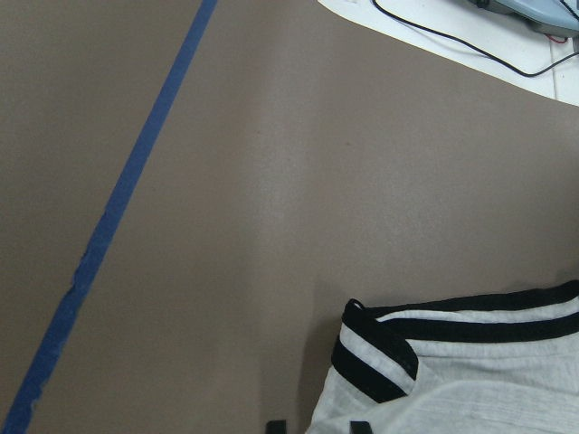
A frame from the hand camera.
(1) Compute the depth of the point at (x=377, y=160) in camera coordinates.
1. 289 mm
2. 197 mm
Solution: 1.
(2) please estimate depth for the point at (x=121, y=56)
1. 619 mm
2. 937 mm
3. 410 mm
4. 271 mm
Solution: 4.
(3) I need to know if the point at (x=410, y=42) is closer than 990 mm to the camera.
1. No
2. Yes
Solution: 2.
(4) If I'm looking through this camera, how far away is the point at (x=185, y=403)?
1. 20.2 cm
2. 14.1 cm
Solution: 1.
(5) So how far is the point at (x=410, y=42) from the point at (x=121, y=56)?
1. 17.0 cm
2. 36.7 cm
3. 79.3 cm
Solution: 2.
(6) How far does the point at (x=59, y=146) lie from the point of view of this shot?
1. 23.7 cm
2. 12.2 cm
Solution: 1.
